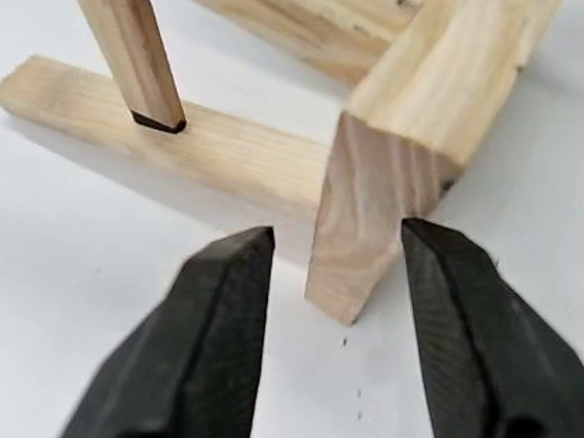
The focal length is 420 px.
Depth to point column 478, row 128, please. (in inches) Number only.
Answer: 3.2
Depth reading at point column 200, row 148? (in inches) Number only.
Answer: 9.1
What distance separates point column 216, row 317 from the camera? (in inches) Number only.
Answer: 2.5
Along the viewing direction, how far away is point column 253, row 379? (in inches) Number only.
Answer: 3.2
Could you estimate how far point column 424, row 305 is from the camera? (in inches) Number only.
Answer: 3.1
